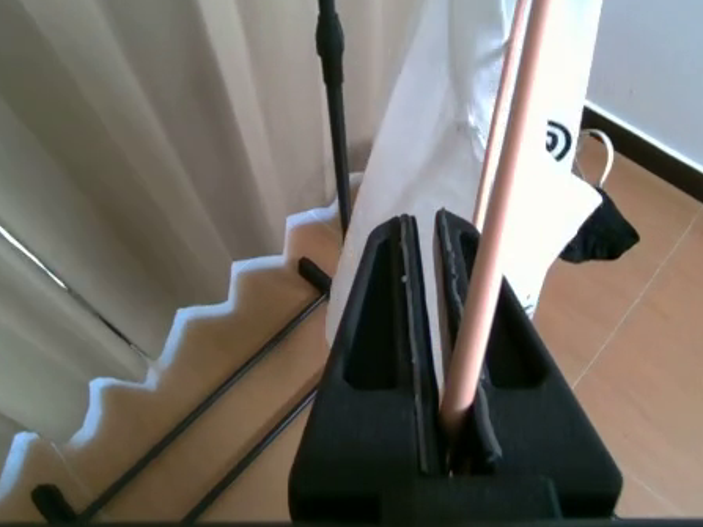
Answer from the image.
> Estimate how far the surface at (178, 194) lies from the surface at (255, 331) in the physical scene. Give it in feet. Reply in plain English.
Best guess: 1.4 feet.
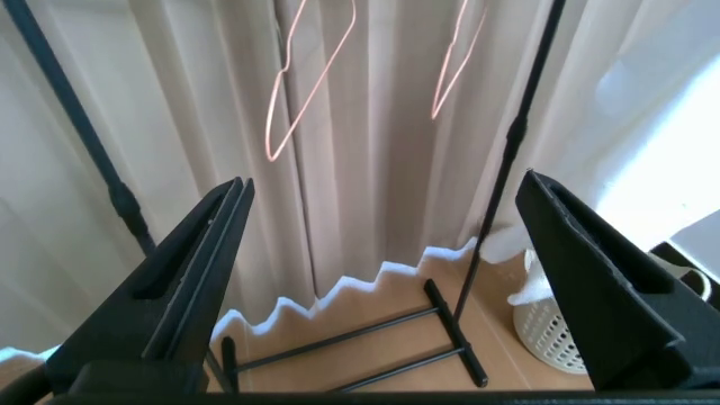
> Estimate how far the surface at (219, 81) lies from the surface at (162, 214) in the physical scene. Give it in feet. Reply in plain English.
Best guess: 1.3 feet.
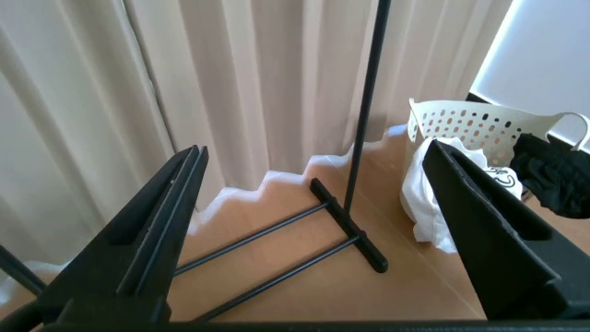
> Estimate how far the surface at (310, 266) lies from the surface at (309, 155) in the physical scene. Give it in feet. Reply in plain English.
Best guess: 1.4 feet.
